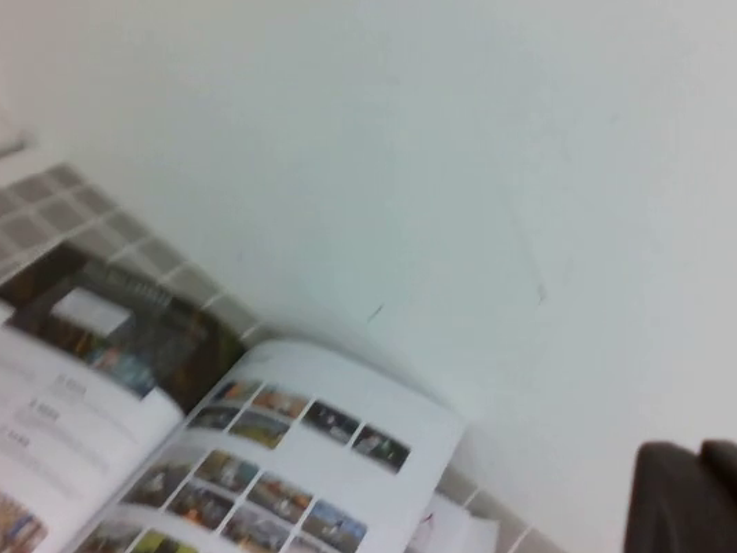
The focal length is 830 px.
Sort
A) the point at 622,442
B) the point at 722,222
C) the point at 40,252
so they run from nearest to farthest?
the point at 722,222 < the point at 622,442 < the point at 40,252

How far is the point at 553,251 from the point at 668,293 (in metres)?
0.08

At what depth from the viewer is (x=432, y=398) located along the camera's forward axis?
2.223ft

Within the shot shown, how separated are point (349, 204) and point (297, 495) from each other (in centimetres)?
21.7

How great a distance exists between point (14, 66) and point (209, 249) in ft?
0.90

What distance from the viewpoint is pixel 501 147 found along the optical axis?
1.727 feet

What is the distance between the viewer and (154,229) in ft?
2.61

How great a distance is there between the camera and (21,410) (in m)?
0.61

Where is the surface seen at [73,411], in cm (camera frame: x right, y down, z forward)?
(-21.7, 10.0, 61.5)

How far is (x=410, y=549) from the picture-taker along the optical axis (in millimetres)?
621

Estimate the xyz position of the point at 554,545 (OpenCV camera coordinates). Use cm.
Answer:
(14.7, 21.3, 66.4)

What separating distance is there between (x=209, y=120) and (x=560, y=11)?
0.33 meters

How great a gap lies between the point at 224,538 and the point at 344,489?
92mm

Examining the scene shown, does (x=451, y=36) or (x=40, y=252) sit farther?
(x=40, y=252)

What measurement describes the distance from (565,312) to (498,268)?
0.05 metres

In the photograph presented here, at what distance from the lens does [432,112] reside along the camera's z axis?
54.5 centimetres

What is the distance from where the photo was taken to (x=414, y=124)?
55.8 cm

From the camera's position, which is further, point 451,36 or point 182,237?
point 182,237

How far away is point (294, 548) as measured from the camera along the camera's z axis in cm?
55.3

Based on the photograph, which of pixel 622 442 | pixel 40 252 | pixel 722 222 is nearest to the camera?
pixel 722 222

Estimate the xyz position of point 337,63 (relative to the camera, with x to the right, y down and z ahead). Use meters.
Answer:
(-0.021, -0.145, 0.571)

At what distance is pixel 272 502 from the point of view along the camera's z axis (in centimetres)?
57.2

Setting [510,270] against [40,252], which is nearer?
[510,270]
